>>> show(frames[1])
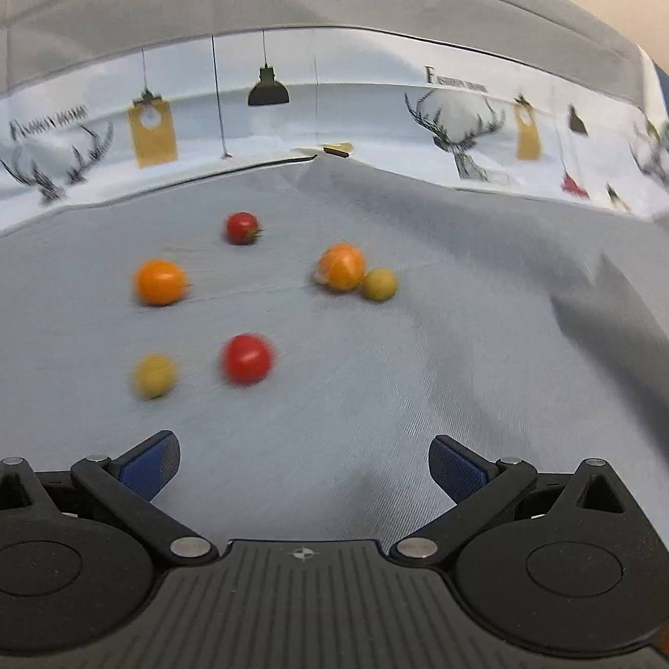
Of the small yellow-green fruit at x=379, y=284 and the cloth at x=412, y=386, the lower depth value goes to the cloth.
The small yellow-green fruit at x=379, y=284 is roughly 3.0 cm across.
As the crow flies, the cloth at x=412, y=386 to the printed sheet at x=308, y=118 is 43.2 cm.
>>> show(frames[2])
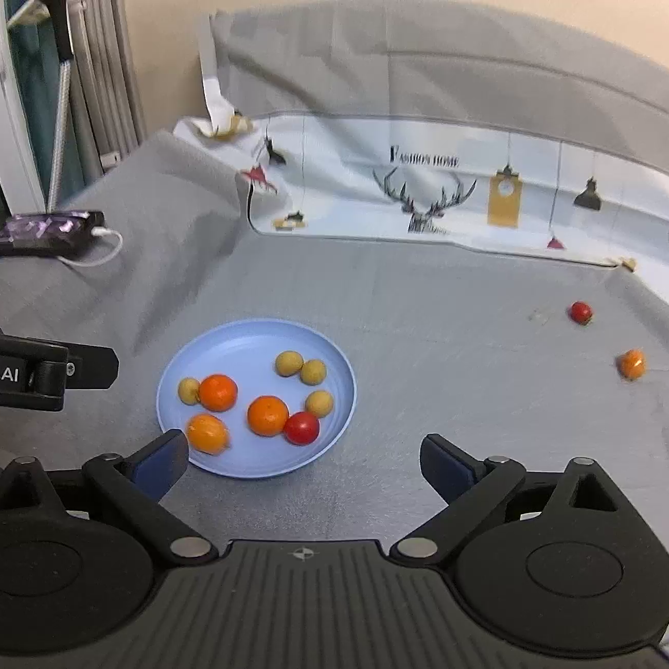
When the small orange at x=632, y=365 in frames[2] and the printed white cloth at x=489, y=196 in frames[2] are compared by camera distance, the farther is the printed white cloth.
